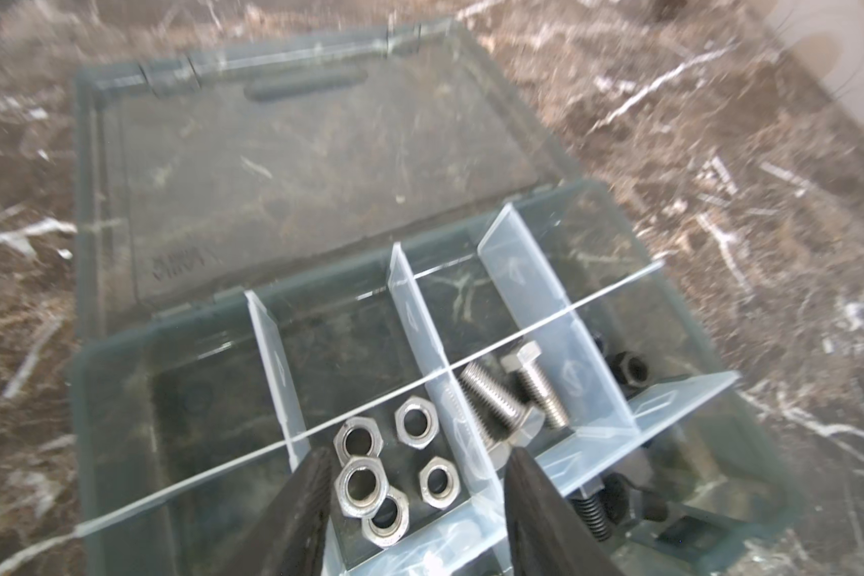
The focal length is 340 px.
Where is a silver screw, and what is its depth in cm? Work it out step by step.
Position in the image: (520, 363)
Edges: (516, 350), (568, 425)
Span in the image = sqrt((568 - 516)^2 + (425 - 350)^2) = 91 px
True span ≈ 5.2 cm
Depth = focal length * true span / span in the image = 340 * 5.2 / 91 = 19.4 cm
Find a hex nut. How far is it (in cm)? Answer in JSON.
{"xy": [439, 500], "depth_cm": 18.1}
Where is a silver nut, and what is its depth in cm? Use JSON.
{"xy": [416, 403], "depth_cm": 19.3}
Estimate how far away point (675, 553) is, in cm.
17.2
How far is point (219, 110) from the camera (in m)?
0.256
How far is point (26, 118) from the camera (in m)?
0.230
